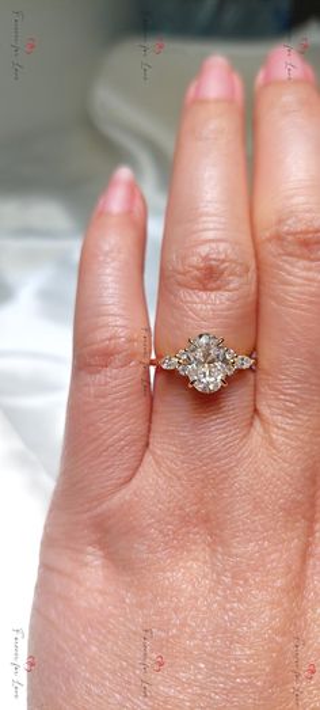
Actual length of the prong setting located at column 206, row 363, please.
1.8 centimeters.
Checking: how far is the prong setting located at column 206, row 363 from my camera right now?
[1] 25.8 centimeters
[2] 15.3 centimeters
[1] 25.8 centimeters
